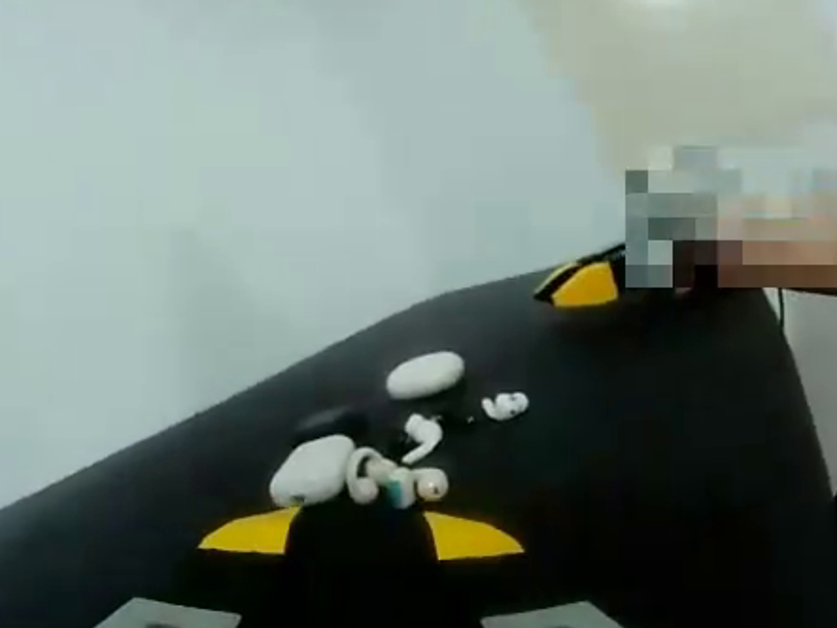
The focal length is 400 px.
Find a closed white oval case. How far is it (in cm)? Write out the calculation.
Location: (427, 371)
Edges: (387, 385), (464, 366)
Apparent span = sqrt((464 - 387)^2 + (385 - 366)^2) = 79 px
Real span: about 6.2 cm
Depth = focal length * real span / apparent span = 400 * 6.2 / 79 = 31.4 cm
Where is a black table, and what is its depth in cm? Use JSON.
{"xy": [652, 490], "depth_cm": 10.9}
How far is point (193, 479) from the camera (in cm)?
29.8
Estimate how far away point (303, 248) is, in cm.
77.3
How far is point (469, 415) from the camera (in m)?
0.24
